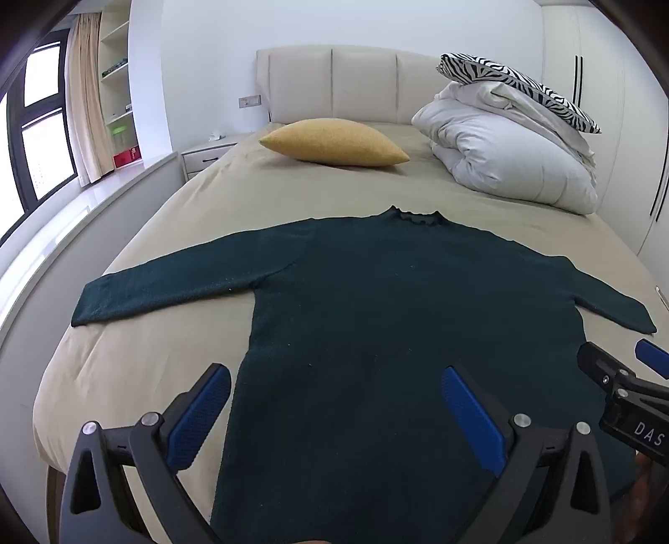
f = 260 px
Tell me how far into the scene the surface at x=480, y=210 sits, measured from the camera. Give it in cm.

50.0

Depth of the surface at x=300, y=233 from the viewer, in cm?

38.1

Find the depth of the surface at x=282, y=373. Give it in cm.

21.8

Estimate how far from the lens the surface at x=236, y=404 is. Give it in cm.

19.4

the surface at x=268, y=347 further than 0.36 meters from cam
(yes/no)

No.

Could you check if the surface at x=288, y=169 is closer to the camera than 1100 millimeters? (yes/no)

Yes.

